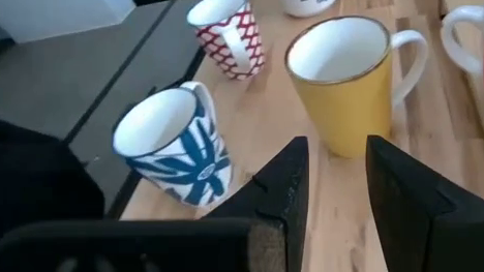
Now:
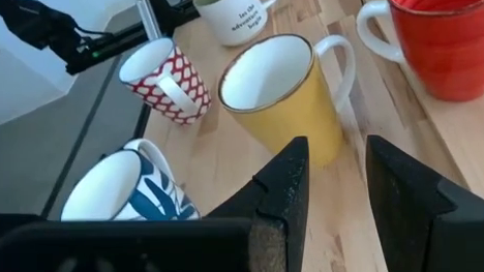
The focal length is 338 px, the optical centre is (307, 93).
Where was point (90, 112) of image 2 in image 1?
[138, 45]
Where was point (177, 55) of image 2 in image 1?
[246, 11]
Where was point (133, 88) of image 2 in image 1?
[198, 32]
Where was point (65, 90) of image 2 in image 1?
[121, 18]
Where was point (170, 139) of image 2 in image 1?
[217, 89]
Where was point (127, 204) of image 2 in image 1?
[177, 139]
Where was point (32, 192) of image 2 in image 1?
[72, 104]
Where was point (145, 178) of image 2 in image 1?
[197, 119]
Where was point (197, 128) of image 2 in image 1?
[245, 86]
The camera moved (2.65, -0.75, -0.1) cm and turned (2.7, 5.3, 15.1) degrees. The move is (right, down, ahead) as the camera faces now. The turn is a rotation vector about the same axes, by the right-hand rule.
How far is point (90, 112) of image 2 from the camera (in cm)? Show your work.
Match in image 1: (138, 45)
Lens distortion: small
Without the rotation = (138, 45) rotated by (-2.7, -5.3, -15.1) degrees = (93, 111)
Parallax in x = 93 − 90 = 3 px, too small to triangulate
Depth by eye ≈ 245.3 cm
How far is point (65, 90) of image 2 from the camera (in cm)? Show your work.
Match in image 1: (121, 18)
Lens distortion: small
Without the rotation = (121, 18) rotated by (-2.7, -5.3, -15.1) degrees = (67, 88)
Parallax in x = 67 − 65 = 2 px, too small to triangulate
Depth by eye ≈ 280.5 cm
